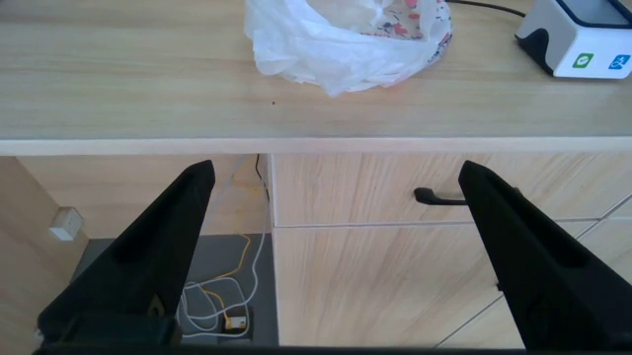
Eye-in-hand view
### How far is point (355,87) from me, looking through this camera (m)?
0.339 m from the camera.

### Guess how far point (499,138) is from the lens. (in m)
0.311 m.

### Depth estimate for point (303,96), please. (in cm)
Estimated at 33.8 cm.

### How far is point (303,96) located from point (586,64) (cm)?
approx 34.1 cm

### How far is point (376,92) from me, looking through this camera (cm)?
Roughly 35.0 cm from the viewpoint.

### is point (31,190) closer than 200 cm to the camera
yes

